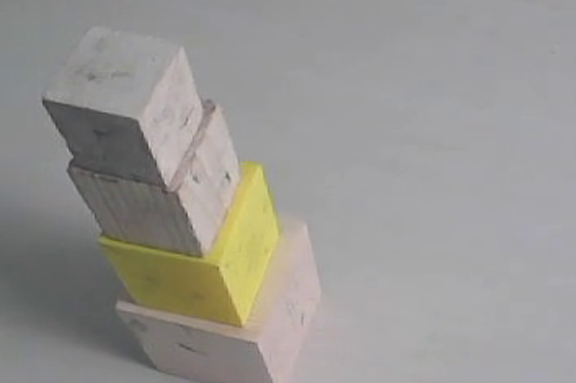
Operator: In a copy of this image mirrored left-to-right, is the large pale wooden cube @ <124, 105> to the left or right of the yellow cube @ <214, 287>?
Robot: right
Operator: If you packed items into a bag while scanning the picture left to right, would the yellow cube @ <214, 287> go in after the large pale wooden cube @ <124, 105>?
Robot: yes
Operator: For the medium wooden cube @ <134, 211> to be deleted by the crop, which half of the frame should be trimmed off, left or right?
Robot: left
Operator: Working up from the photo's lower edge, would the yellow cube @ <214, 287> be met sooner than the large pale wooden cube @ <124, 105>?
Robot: yes
